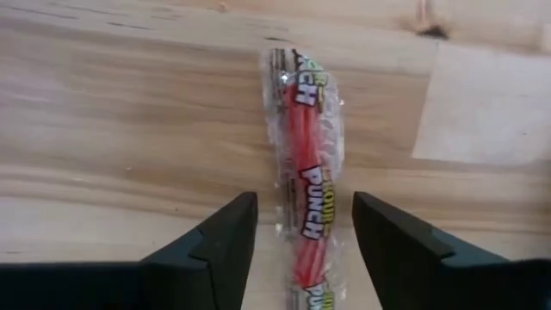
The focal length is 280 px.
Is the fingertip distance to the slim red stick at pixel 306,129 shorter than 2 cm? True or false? False.
